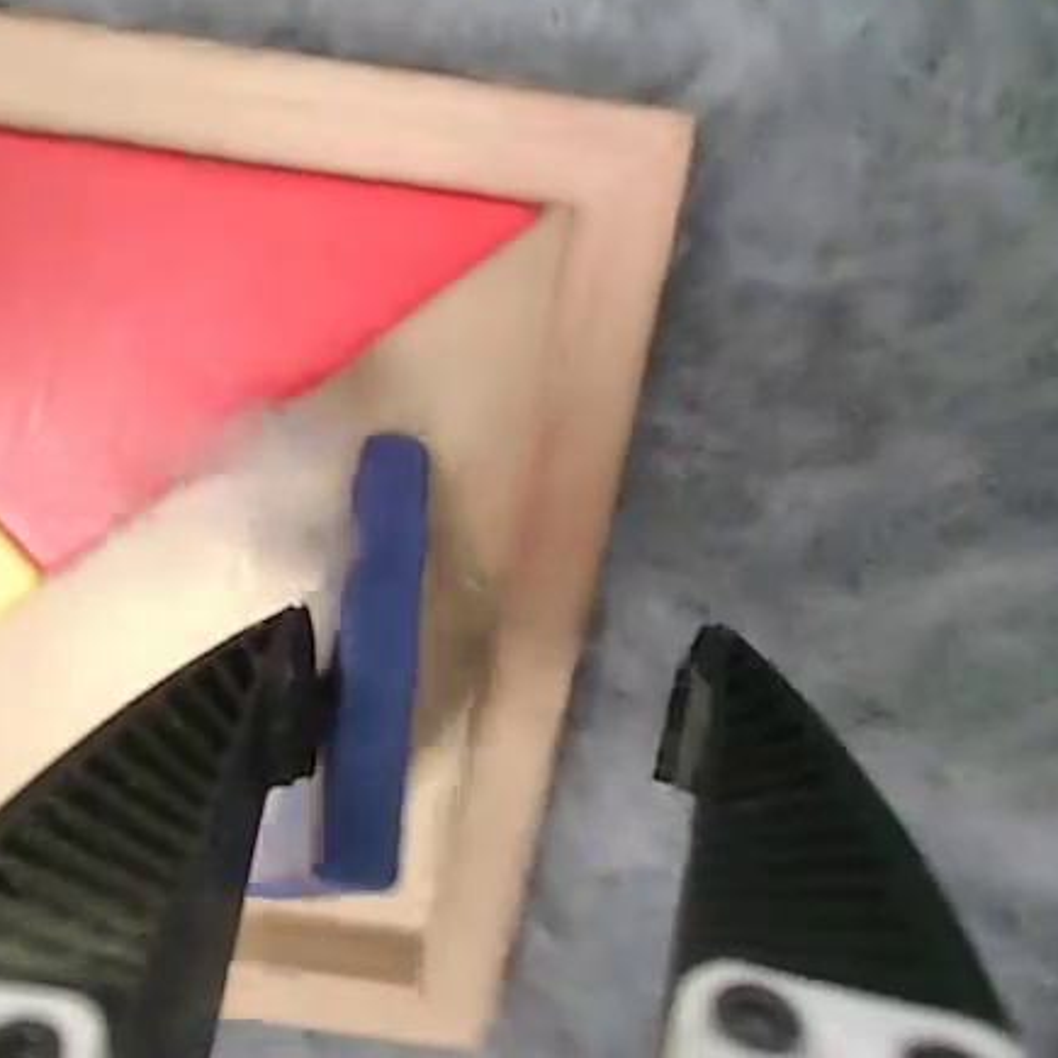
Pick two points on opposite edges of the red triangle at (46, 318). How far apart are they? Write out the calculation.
Actual span ≈ 4.5 cm
Edge pixels: (16, 539), (71, 139)
Span in pixels = √((71 - 16)² + (539 - 139)²) = 404 px
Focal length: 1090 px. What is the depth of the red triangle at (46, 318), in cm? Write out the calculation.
Distance = focal length × actual span / span in pixels = 1090 × 4.5 / 404 = 12.1 cm
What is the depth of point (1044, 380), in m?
0.122
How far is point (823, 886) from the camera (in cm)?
8.8
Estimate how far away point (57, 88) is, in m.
0.112
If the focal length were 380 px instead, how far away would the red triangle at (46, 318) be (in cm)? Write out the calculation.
Distance = focal length × actual span / span in pixels = 380 × 4.5 / 404 = 4.2 cm
